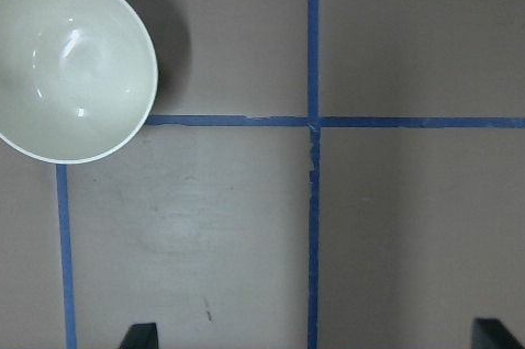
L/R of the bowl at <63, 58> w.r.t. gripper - Left
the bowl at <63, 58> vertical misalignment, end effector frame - 10 cm up
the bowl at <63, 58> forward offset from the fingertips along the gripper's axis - 32 cm
